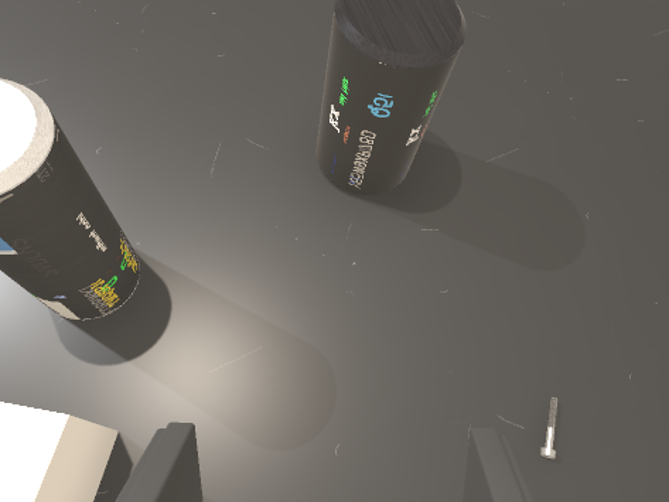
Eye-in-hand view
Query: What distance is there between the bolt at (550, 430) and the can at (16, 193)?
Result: 28.0 cm
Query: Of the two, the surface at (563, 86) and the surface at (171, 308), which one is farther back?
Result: The surface at (563, 86)
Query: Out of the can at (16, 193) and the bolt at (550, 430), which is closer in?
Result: The can
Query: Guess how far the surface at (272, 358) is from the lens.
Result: 28.2 cm
